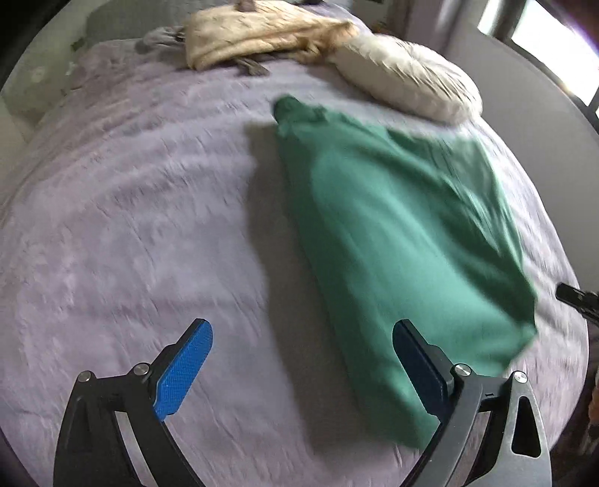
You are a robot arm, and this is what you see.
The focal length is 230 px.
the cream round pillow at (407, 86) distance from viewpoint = 30 cm.
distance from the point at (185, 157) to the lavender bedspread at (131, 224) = 10 cm.
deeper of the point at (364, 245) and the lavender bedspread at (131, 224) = The lavender bedspread at (131, 224).
